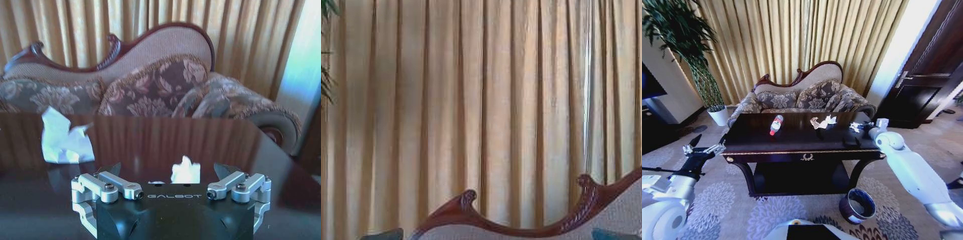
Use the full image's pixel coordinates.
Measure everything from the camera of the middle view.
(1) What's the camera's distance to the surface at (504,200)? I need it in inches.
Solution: around 95.2 in
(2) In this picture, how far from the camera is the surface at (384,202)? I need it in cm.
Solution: around 244.3 cm
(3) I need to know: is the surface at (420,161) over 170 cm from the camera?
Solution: yes
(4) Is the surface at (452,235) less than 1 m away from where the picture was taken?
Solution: no
